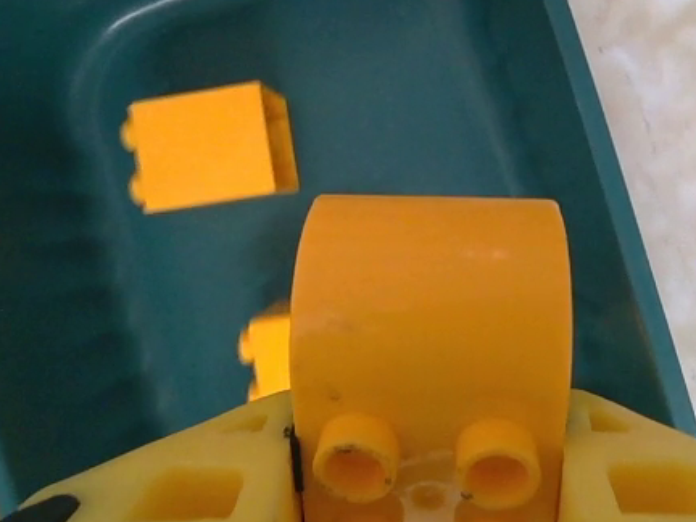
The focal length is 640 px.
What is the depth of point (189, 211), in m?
0.212
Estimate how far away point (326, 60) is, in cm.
21.1
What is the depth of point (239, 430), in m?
0.078
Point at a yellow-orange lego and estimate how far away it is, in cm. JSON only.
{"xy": [215, 145], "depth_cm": 18.1}
